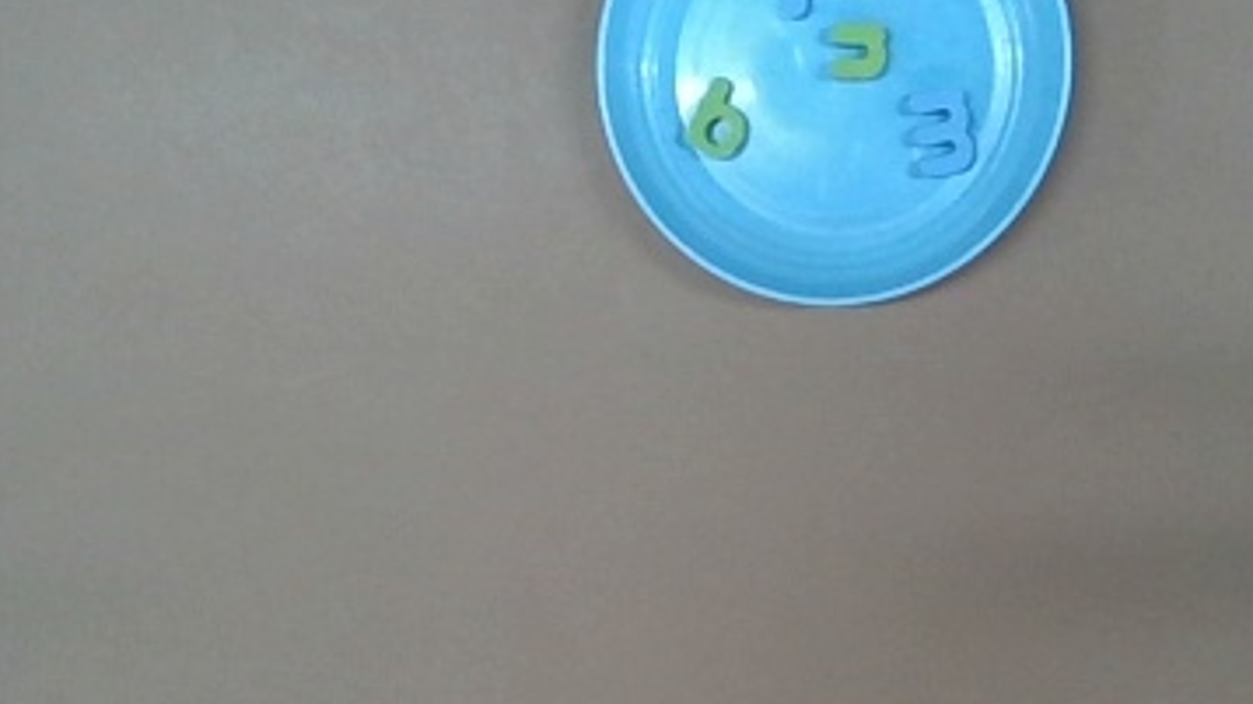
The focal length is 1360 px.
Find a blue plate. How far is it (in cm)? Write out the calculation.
Pixel: (838, 50)
Endpoints: (600, 61), (1069, 61)
Size in the image = 1069 - 600 = 469 px
True size ~ 19.9 cm
Depth = focal length * true size / size in the image = 1360 * 19.9 / 469 = 57.7 cm
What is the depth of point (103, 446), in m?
0.64
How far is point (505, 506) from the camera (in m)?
0.63
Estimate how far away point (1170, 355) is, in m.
0.61
